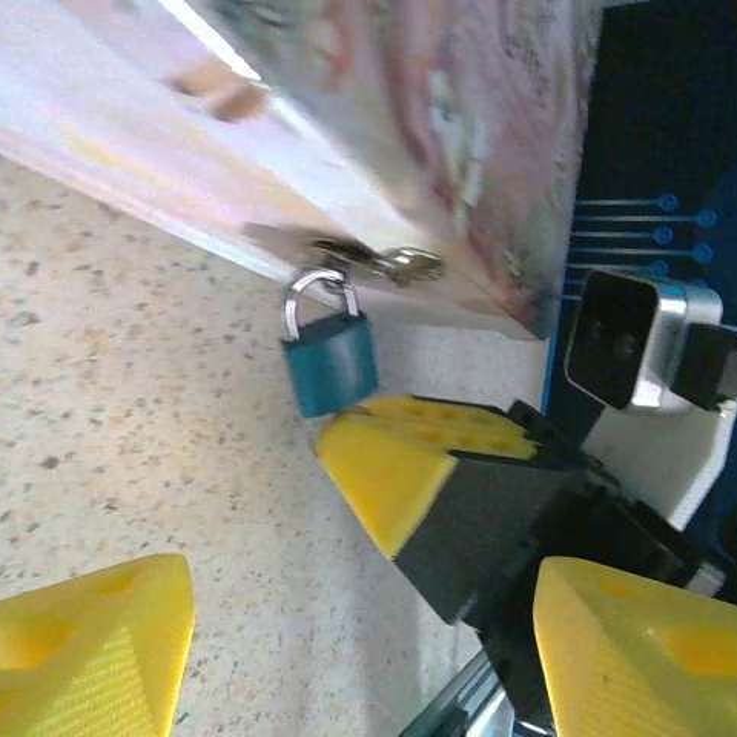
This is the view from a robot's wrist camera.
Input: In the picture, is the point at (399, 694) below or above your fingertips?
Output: below
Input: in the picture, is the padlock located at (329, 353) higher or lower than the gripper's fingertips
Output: higher
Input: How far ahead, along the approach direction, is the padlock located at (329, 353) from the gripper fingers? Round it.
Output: 8 centimetres
